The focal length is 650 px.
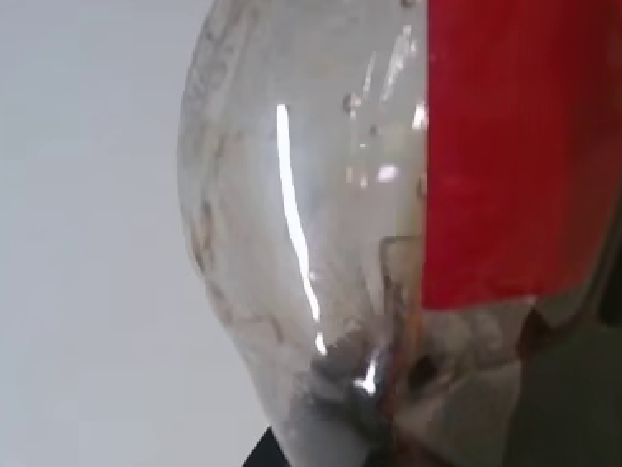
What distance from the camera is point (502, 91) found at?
0.058 meters

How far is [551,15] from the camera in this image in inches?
2.26

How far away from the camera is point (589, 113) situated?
5.9 centimetres

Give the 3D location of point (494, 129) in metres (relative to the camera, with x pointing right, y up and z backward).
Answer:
(0.017, 0.009, -0.058)

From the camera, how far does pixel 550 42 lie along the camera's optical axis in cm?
5.7

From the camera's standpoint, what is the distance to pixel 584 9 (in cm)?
5.8

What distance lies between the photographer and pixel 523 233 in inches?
2.33

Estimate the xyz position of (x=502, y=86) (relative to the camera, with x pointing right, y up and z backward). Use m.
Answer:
(0.017, 0.013, -0.058)

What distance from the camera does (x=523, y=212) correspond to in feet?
0.193

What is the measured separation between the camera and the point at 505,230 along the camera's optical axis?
5.9 cm

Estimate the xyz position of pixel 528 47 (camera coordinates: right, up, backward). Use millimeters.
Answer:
(19, 16, -57)

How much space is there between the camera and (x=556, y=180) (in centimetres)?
5.8
